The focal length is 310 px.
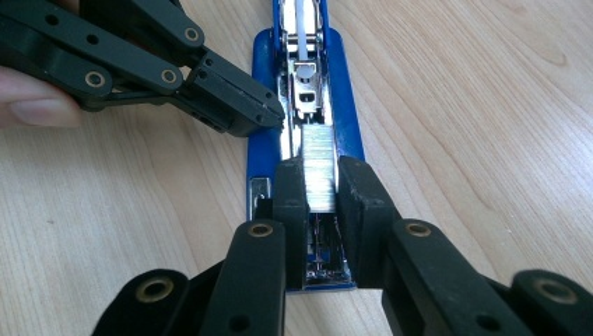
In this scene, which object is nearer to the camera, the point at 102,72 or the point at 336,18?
the point at 102,72

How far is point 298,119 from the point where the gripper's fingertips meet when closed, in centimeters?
3.3

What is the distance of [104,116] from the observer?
6.20 inches

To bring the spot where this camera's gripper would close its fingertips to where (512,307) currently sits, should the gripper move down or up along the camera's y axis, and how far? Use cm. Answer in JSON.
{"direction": "down", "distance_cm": 1.9}

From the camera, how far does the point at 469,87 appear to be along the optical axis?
17.1cm

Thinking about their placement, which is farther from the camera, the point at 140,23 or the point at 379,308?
the point at 379,308

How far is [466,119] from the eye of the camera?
0.542 ft

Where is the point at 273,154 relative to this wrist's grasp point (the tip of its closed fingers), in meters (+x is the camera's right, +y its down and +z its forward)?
(-0.019, -0.012, 0.025)

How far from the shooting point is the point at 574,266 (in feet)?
0.474

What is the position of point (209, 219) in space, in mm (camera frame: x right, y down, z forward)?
(-41, 24, 144)

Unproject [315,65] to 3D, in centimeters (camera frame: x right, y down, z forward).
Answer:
(0.9, -4.5, 13.4)

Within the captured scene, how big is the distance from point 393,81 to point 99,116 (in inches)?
6.26

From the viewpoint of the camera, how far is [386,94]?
6.60 inches

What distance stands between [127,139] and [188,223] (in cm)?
5.5

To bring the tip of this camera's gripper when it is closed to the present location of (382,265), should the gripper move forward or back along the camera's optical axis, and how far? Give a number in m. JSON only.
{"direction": "back", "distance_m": 0.039}

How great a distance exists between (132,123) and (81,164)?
3.1 cm

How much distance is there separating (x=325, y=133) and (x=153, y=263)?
0.328 ft

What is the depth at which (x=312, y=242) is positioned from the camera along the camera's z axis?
107 millimetres

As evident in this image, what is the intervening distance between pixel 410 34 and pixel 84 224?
202 millimetres

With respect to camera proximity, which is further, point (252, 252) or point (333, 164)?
point (333, 164)

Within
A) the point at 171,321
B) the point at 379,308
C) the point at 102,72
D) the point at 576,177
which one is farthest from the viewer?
the point at 576,177

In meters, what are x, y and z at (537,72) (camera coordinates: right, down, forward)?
(0.142, -0.056, 0.176)

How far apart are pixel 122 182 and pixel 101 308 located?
2.23 inches

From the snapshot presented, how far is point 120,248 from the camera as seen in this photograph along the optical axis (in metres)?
0.139

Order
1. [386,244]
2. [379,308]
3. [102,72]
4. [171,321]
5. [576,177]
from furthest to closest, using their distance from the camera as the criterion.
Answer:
[576,177] > [379,308] > [102,72] > [386,244] > [171,321]

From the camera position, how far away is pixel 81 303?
5.20 inches

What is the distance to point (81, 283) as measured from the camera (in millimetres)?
134
